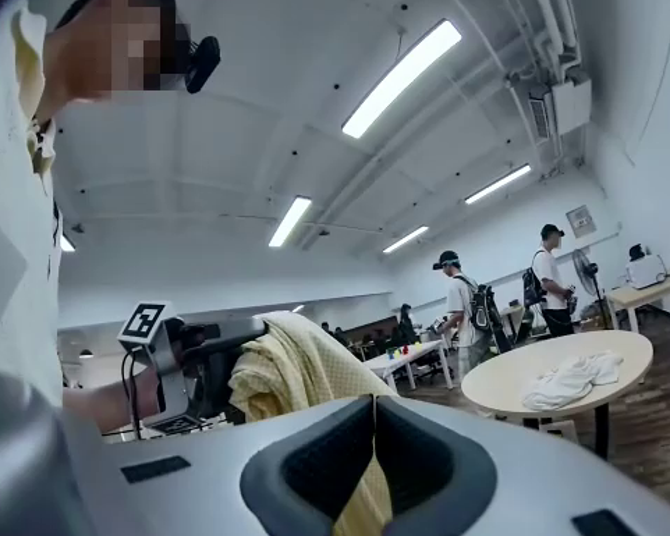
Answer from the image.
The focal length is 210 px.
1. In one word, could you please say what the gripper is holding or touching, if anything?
Cloth
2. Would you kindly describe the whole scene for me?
This is a large indoor room with white walls, a white ceiling and long bright lights overhead. Several people are standing among tables in the background, some of them wearing caps and backpacks. In the foreground are a gripper and a person working close to the camera.
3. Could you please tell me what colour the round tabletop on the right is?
Pale cream or beige
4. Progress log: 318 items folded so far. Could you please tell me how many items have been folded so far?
So far, 318 items have been folded.
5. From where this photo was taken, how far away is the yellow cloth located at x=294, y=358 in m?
0.23 m.
